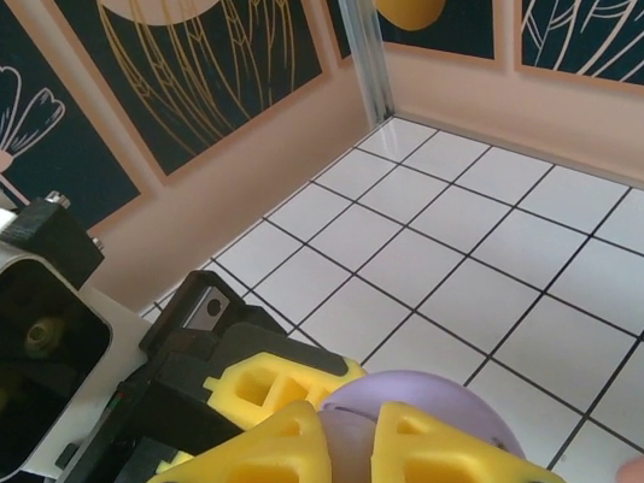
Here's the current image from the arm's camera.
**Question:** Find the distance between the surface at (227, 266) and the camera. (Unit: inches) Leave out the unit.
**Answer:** 26.9

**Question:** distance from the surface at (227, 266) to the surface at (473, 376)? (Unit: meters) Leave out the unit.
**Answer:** 0.374

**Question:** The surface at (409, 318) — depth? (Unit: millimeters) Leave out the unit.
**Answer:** 532

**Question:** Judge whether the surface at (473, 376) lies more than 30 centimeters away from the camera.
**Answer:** yes

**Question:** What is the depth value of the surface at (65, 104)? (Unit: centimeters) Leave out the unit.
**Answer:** 57.6

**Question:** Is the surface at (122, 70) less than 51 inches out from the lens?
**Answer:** yes

